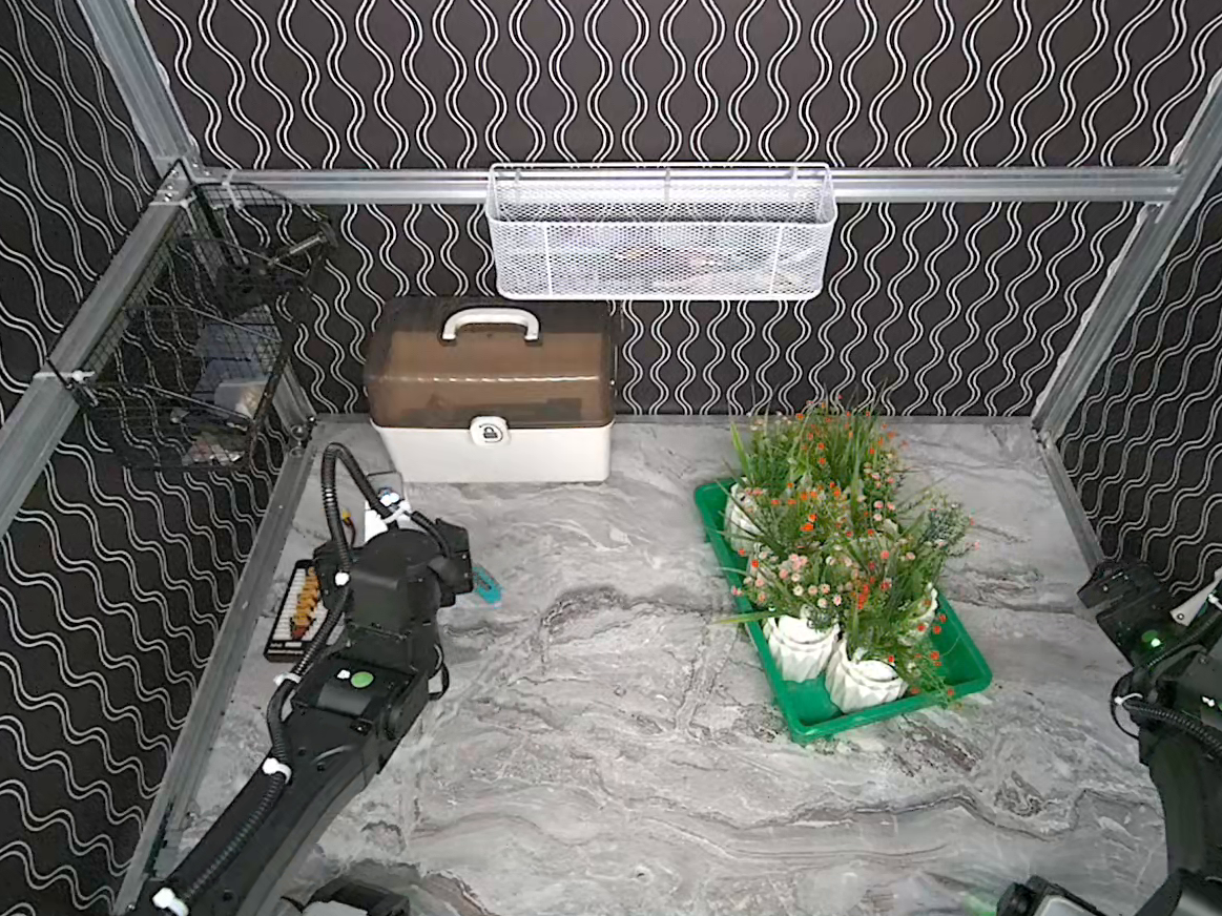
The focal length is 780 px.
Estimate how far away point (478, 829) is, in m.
0.85
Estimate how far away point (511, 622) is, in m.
1.01
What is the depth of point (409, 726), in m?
0.60
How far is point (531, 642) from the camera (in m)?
0.99
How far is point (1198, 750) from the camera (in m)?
0.54
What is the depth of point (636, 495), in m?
1.13
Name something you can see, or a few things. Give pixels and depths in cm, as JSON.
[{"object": "green plastic tray", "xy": [956, 656], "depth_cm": 90.4}, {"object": "green grass plant white pot", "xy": [772, 463], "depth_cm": 100.5}, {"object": "grass plant far right pot", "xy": [884, 646], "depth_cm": 88.2}]
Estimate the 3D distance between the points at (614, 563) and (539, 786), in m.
0.31
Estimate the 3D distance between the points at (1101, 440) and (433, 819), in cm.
103.4
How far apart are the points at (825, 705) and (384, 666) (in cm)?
53.8
